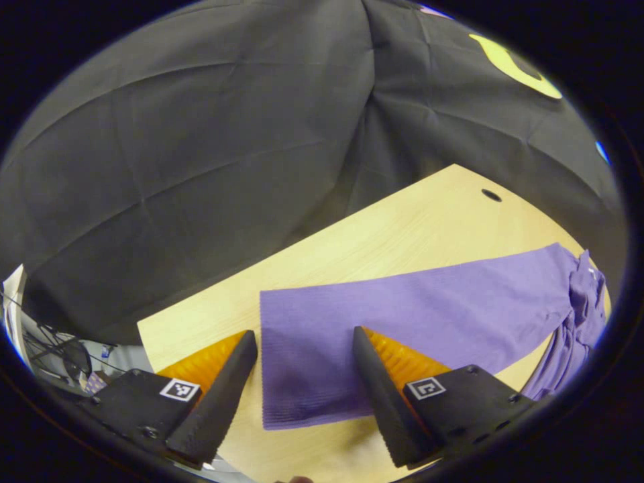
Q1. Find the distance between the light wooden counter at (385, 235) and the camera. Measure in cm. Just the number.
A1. 24.6

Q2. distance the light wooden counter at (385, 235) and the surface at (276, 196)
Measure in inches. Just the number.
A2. 23.4

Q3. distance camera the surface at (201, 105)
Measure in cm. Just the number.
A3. 40.8

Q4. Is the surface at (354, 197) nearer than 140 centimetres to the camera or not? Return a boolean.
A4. True

